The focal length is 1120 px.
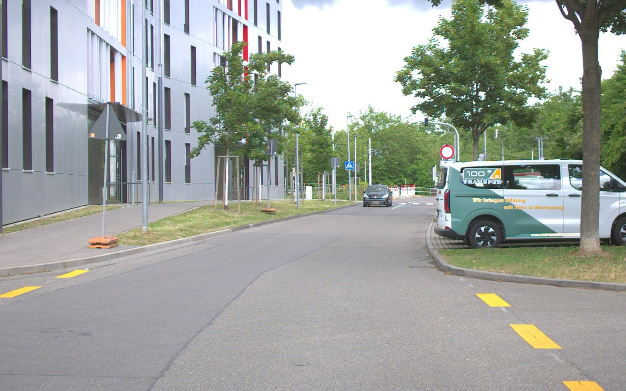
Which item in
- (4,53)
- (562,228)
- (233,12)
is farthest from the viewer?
(233,12)

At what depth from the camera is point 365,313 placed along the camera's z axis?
12713 millimetres

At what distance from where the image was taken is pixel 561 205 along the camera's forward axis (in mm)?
23926

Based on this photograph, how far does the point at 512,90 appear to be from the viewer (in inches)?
1811

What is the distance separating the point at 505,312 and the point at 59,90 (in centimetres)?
2338

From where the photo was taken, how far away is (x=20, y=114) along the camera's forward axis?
29.1m

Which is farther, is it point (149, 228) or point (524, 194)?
point (149, 228)

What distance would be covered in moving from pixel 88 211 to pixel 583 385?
97.0ft

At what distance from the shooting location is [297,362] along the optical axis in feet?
30.8

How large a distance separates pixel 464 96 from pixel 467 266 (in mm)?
25063

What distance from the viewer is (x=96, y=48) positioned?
3940 centimetres

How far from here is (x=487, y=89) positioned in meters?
45.2

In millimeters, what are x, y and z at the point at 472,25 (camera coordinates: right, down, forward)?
(6572, -6703, 45468)

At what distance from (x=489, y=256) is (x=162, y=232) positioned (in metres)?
9.71

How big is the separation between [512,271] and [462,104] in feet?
87.2

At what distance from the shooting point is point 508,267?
18540 millimetres

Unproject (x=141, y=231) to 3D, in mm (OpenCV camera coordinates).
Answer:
(-4204, 999, 27793)

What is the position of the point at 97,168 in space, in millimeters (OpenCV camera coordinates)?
(-7478, -806, 39208)

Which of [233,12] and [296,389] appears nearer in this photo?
[296,389]

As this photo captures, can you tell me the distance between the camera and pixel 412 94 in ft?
146

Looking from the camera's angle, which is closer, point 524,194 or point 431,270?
point 431,270

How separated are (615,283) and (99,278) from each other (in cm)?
795

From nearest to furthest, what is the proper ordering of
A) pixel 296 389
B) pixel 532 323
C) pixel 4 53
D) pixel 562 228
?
1. pixel 296 389
2. pixel 532 323
3. pixel 562 228
4. pixel 4 53
